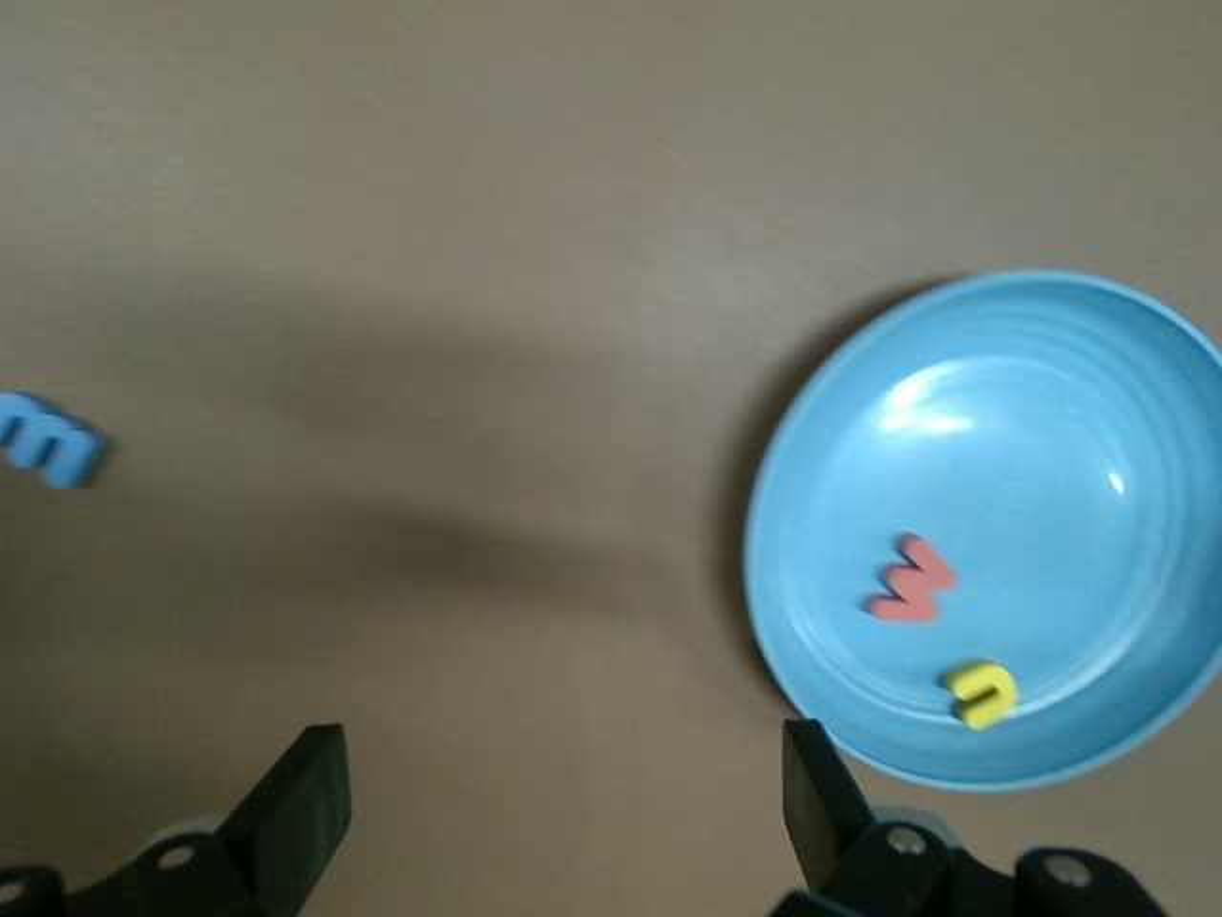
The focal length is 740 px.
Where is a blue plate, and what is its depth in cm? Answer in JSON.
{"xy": [1024, 421], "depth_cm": 28.0}
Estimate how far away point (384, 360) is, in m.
0.27
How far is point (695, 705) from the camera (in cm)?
30.0
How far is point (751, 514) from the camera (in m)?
0.26
